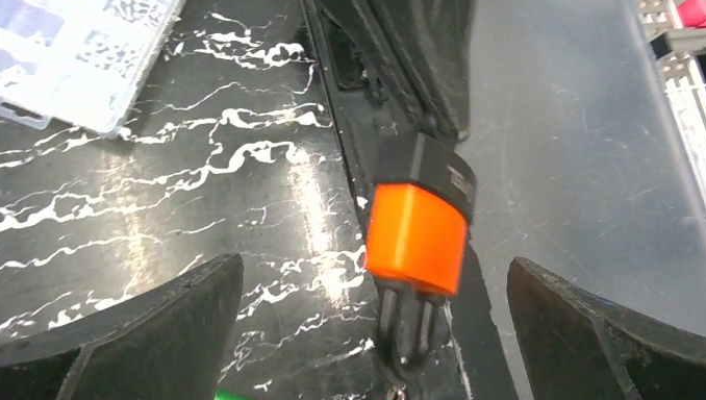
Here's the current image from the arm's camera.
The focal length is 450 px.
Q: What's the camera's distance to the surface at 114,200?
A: approx. 420 mm
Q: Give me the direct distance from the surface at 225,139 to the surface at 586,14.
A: approx. 530 mm
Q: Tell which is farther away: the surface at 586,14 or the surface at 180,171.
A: the surface at 586,14
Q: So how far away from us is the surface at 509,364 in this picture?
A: approx. 482 mm
